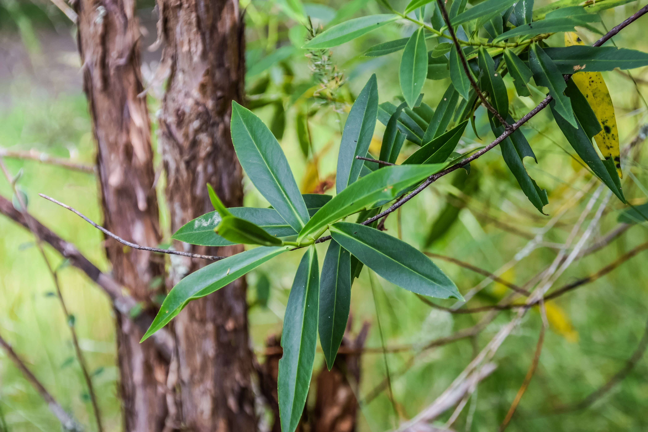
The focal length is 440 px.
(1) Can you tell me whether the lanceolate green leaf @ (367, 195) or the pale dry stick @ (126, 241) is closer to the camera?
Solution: the lanceolate green leaf
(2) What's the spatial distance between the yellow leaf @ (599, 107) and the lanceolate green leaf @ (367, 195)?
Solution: 194mm
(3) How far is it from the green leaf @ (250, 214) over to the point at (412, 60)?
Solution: 126mm
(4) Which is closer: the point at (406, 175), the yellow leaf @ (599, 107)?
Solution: the point at (406, 175)
